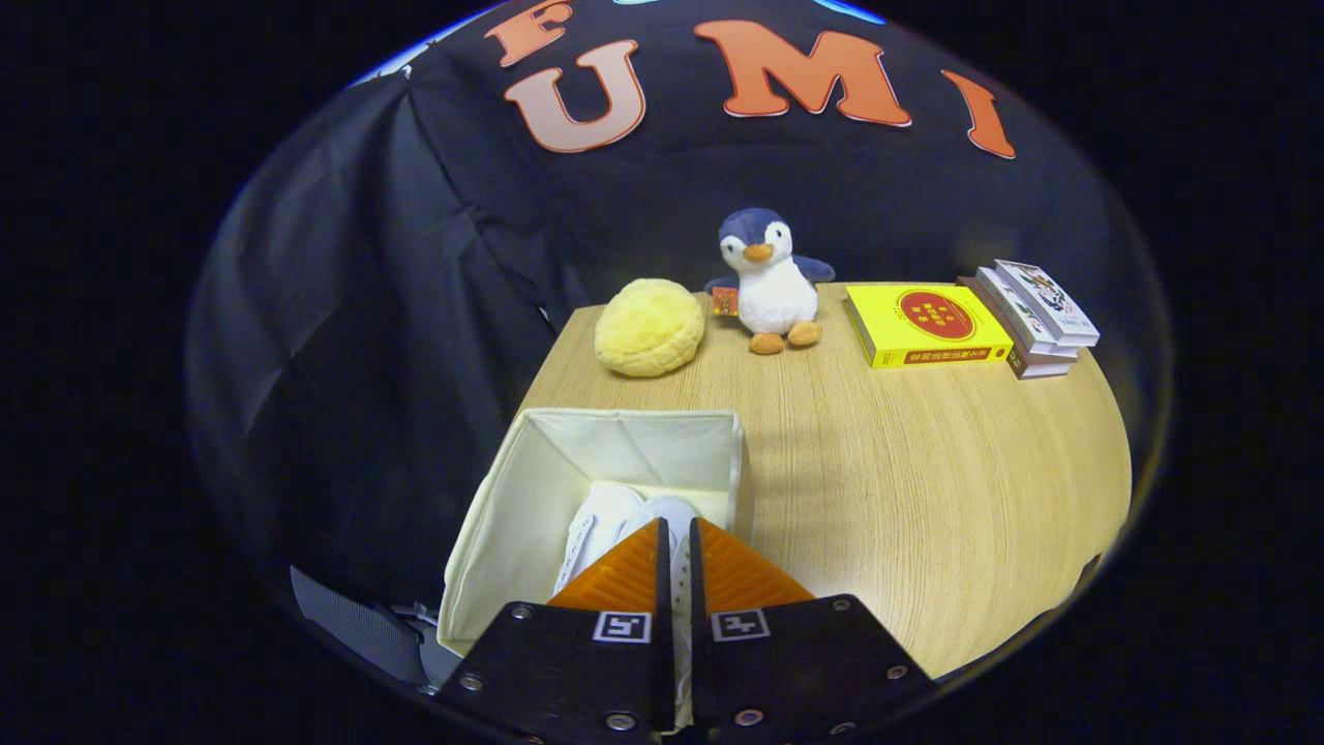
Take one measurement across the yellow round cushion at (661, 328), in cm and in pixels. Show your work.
Real span ≈ 15.4 cm
Opposite edges: (595, 328), (705, 328)
Apparent span = 705 - 595 = 110 px
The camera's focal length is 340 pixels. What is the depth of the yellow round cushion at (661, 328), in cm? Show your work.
Depth = focal length · real span / apparent span = 340 · 15.4 / 110 = 47.6 cm
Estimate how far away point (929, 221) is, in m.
0.441
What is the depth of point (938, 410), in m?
0.340
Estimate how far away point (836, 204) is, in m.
0.501
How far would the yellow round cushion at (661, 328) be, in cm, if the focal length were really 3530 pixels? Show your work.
Depth = focal length · real span / apparent span = 3530 · 15.4 / 110 = 494.2 cm
